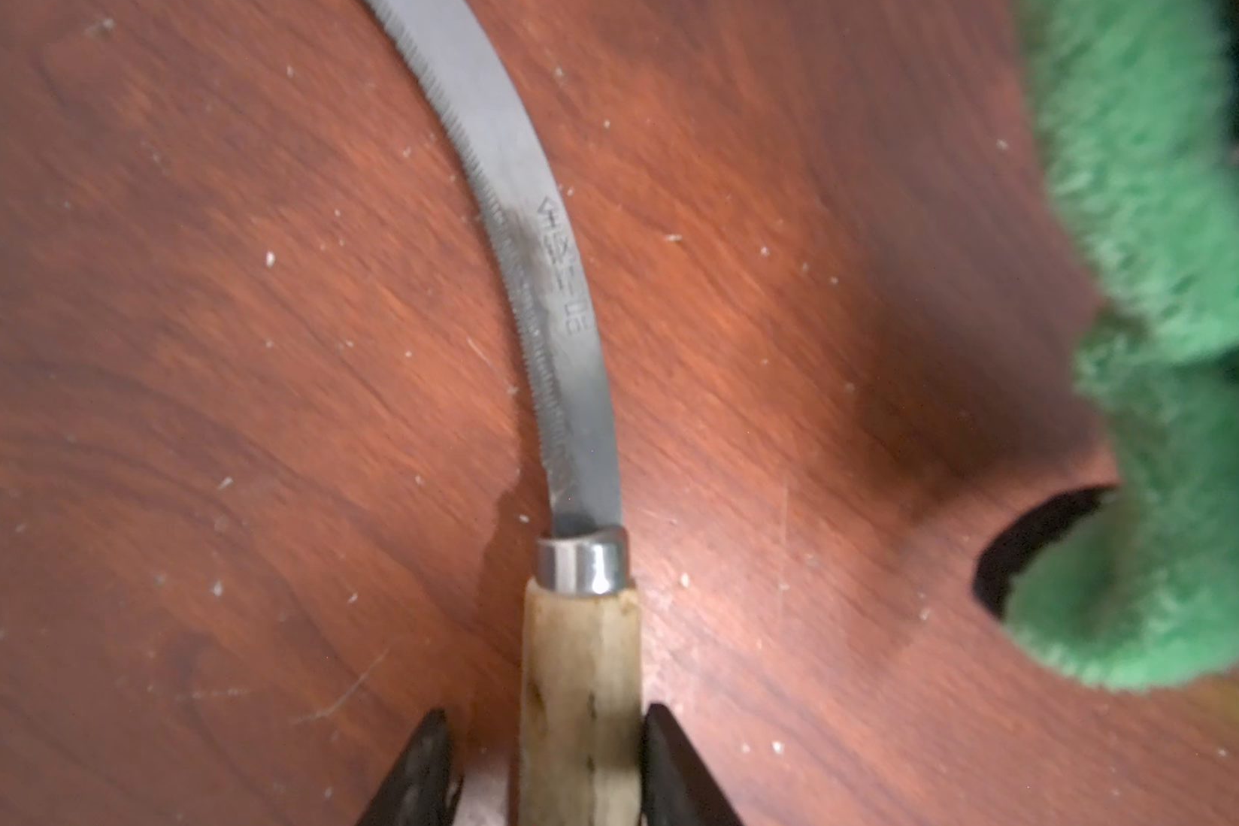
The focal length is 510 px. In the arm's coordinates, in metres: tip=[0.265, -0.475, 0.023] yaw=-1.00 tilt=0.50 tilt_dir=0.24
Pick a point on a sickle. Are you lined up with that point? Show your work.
Sickle: pixel (549, 299)
Spot straight below the gripper: (551, 723)
Gap right in the image ≈ -0.001 m
Gap up in the image ≈ 0.073 m
Image right, in the arm's axes = (cos(yaw), sin(yaw)) = (cos(-1.00), sin(-1.00)) = (0.540, -0.841)
Image up, in the arm's axes = (-sin(yaw), cos(yaw)) = (0.841, 0.540)
Move = gap right × image right + gap up × image up = -0.001 × (0.540, -0.841) + 0.073 × (0.841, 0.540) = (0.061, 0.040) m
New position = tip + move = (0.265, -0.475) + (0.061, 0.040) = (0.326, -0.435) m
Length of the move = √(0.061² + 0.040²) = 0.073 m
Lined up (within 0.02 m)? 0.073 ≥ 0.02, so no
